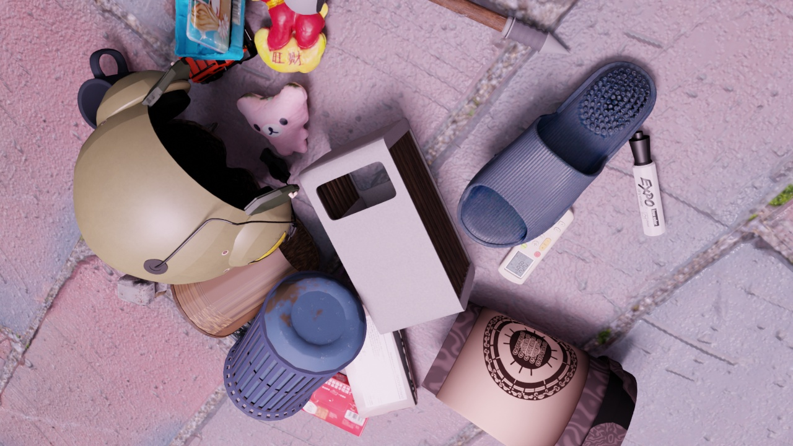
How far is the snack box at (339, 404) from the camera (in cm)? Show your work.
Opposite edges: (311, 394), (367, 420)
Physical size ≈ 9.7 cm
Apparent size = sqrt((367 - 311)^2 + (420 - 394)^2) = 62 px
Focal length ≈ 570 px
Depth = focal length * physical size / apparent size = 570 * 9.7 / 62 = 89.2 cm
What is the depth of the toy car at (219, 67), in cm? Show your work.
Opposite edges: (189, 77), (255, 44)
Physical size ≈ 9.5 cm
Apparent size = sqrt((255 - 189)^2 + (77 - 44)^2) = 74 px
Depth = focal length * physical size / apparent size = 570 * 9.5 / 74 = 73.2 cm
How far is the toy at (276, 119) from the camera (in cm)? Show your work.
Opposite edges: (288, 83), (288, 155)
Physical size ≈ 9.4 cm
Apparent size = 155 - 83 = 72 px
Depth = focal length * physical size / apparent size = 570 * 9.4 / 72 = 74.4 cm
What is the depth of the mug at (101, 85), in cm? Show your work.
Opposite edges: (120, 52), (80, 114)
Physical size ≈ 9.8 cm
Apparent size = sqrt((120 - 80)^2 + (114 - 52)^2) = 74 px
Depth = focal length * physical size / apparent size = 570 * 9.8 / 74 = 75.5 cm
